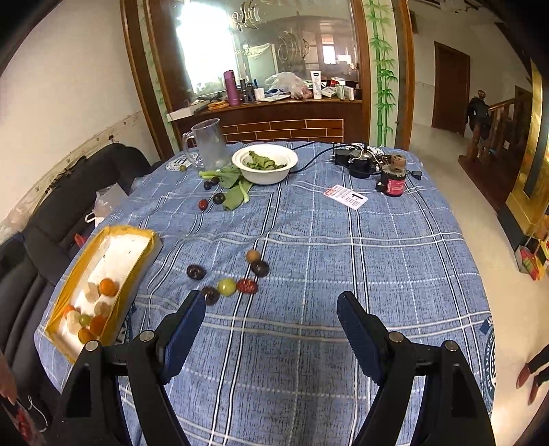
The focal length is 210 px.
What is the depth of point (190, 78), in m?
1.143
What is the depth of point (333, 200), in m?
0.414
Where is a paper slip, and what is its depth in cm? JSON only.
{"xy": [351, 199], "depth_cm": 40.9}
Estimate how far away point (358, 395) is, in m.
0.167
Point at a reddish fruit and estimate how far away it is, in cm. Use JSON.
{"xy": [244, 285], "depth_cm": 28.3}
